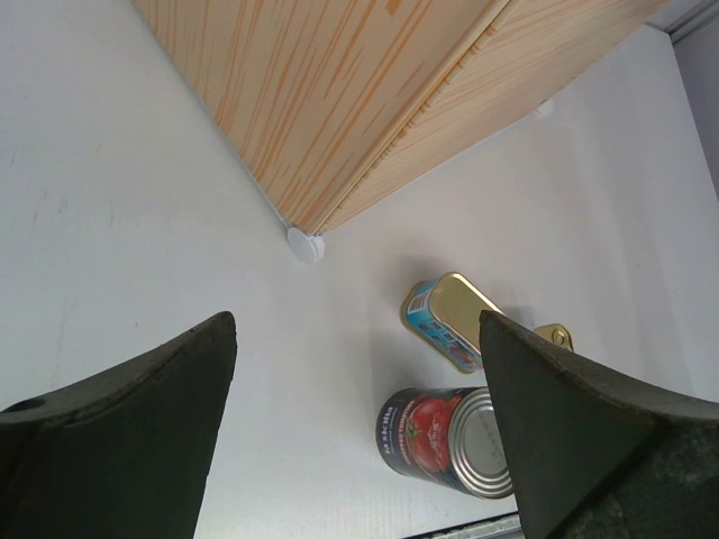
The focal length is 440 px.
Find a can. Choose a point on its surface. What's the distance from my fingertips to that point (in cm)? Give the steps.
Where the fingertips would meet: pixel (356, 324), depth ≈ 14.9 cm
Can: pixel (438, 435), depth ≈ 29.2 cm
Ahead = object depth − fingertip depth = 29.2 − 14.9 = 14.3 cm
Right of the fingertips ≈ 5.3 cm
Down from the fingertips ≈ 9.2 cm
Straight-line distance = √(ahead² + right² + down²) = √(14.3² + 5.3² + 9.2²) = 17.8 cm
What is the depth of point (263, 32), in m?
0.267
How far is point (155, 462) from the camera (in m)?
0.092
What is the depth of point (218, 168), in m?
0.376
